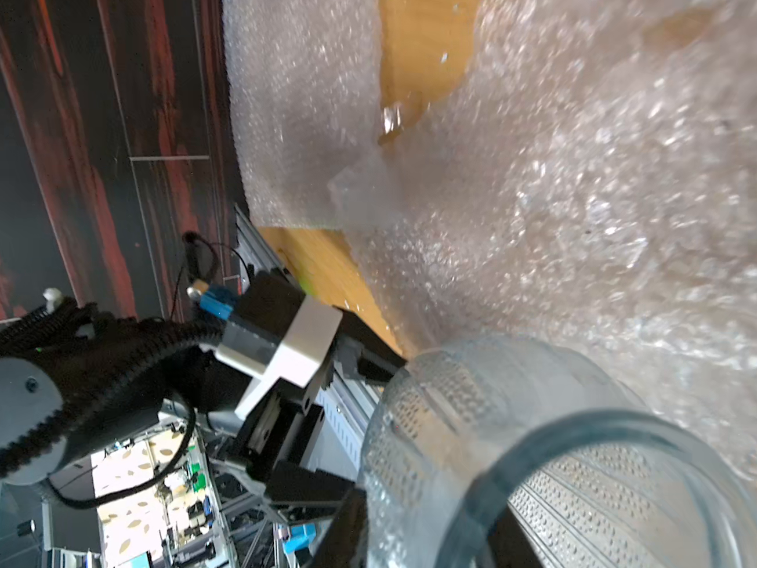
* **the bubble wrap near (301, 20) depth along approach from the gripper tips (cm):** 36
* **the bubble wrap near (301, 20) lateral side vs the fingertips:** left
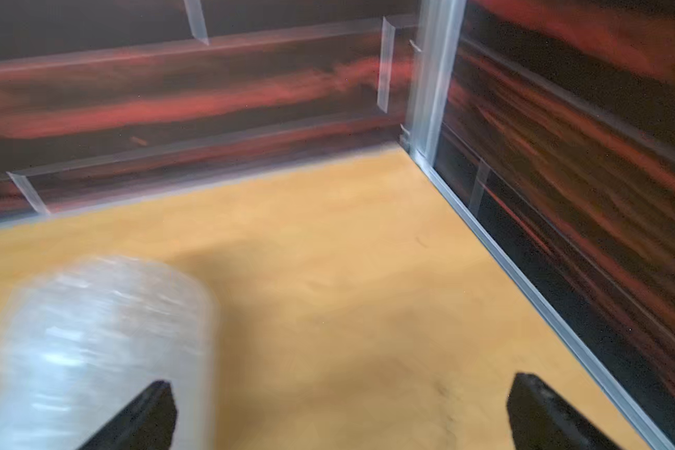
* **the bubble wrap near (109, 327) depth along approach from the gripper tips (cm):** 7
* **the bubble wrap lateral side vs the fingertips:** left
